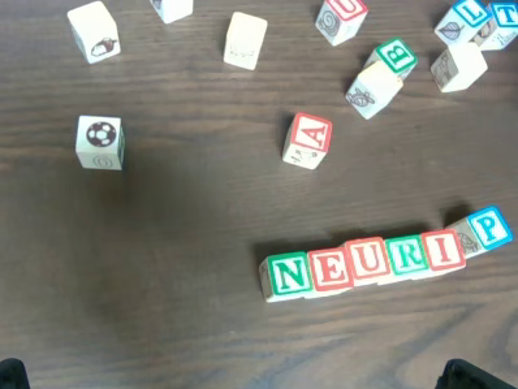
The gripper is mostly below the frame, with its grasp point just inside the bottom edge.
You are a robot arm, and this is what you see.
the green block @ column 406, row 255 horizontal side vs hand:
right
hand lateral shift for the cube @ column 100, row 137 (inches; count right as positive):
-3.7
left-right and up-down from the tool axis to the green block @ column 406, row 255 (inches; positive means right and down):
(5.1, 3.1)
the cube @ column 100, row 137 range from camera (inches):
12.1
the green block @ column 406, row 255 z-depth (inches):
12.2
